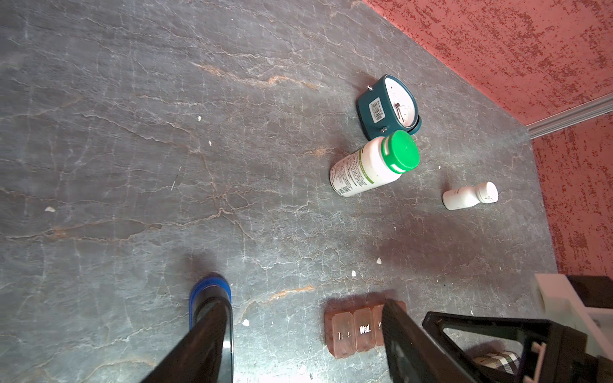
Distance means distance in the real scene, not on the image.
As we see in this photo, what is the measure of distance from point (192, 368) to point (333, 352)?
0.208 m

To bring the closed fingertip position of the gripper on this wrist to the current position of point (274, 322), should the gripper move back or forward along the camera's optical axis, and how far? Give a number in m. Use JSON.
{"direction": "forward", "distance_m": 0.135}

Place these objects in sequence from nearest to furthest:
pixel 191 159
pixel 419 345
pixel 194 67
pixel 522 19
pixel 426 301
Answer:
pixel 419 345 → pixel 191 159 → pixel 194 67 → pixel 426 301 → pixel 522 19

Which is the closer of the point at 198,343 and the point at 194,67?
the point at 198,343

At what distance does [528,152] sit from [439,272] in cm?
57.5

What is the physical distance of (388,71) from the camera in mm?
424

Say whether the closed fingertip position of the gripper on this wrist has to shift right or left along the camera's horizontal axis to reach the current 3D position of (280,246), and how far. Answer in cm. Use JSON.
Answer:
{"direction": "left", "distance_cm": 2.7}

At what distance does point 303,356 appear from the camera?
0.771 ft

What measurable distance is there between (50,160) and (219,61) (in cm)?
18.8

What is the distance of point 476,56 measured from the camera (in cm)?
53.3

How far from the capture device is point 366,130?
13.70 inches

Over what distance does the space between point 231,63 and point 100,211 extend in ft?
0.688

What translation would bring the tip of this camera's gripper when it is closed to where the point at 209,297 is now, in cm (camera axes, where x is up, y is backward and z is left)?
(-2.6, -7.0, 7.2)

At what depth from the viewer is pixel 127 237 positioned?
0.630 ft

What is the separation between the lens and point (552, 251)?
0.558 m

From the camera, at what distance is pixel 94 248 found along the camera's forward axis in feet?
0.593

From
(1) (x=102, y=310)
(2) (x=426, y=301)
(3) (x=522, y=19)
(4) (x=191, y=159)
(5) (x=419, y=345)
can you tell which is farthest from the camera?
(3) (x=522, y=19)

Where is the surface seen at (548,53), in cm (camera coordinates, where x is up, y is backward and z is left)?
(29.6, -49.9, -56.5)

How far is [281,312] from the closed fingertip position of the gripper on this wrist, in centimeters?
16.1

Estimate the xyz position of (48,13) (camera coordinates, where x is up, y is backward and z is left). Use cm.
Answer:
(15.6, -20.4, 24.2)

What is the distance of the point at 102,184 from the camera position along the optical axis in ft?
0.633

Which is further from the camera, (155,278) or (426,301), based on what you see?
(426,301)

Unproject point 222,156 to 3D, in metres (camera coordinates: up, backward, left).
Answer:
(0.036, -0.245, 0.093)

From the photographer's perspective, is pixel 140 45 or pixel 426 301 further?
pixel 426 301

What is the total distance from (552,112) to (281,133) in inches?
34.15

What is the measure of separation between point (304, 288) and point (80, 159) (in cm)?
24.6

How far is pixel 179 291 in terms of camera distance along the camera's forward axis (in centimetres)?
20.0
